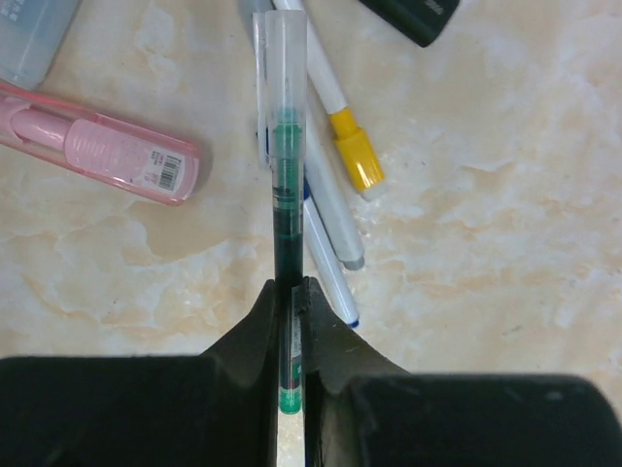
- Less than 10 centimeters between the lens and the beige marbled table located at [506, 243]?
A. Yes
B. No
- B. No
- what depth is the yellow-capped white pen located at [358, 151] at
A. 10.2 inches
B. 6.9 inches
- B. 6.9 inches
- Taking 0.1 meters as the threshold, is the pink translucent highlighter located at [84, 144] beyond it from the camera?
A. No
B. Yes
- B. Yes
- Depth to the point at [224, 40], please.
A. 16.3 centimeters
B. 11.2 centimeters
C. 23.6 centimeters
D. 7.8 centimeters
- A. 16.3 centimeters
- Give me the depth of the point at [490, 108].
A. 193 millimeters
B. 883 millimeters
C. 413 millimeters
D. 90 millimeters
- A. 193 millimeters
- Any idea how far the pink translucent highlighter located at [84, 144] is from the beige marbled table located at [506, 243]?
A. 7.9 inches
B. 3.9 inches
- A. 7.9 inches
